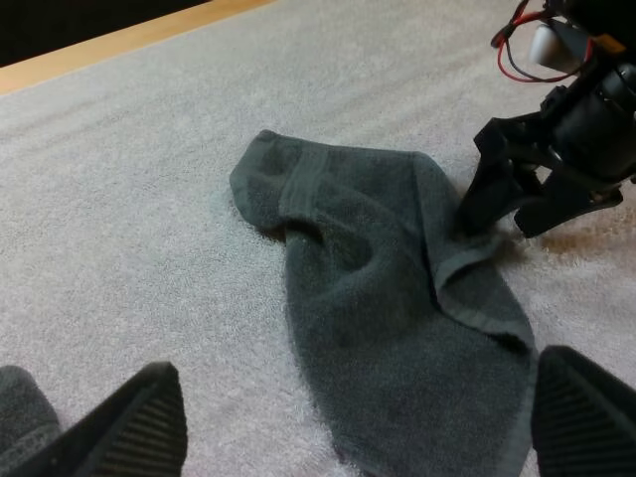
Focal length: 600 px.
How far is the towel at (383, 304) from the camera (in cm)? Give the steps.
Real size: about 15.5 cm
Edge pixels: (292, 341), (490, 263)
Size in pixels = sqrt((490 - 292)^2 + (341 - 263)^2) = 213 px
Depth = focal length * real size / size in pixels = 600 * 15.5 / 213 = 43.7 cm
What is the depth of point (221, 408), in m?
0.378
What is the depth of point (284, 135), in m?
0.563
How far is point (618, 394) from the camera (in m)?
0.080
